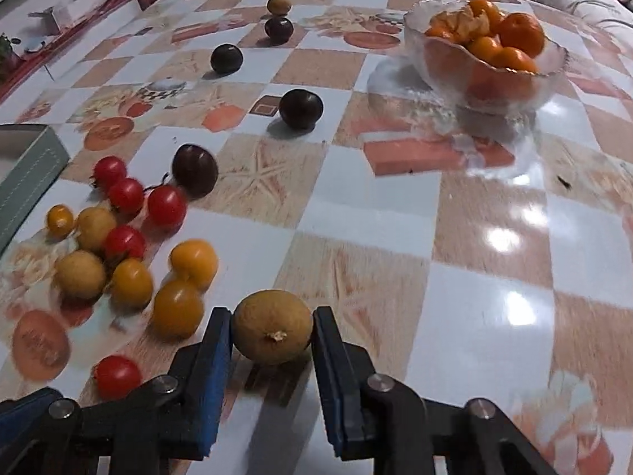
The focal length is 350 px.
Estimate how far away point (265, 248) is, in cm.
16.3
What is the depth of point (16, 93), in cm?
133.4
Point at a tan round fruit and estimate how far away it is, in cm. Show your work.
Position in the image: (273, 323)
Edges: (232, 327), (312, 327)
Size in pixels = 312 - 232 = 80 px
Physical size: about 2.6 cm
Distance from the camera = focal length * physical size / size in pixels = 350 * 2.6 / 80 = 11.4 cm
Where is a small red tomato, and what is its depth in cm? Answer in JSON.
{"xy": [116, 374], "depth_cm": 12.3}
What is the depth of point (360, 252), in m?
0.152
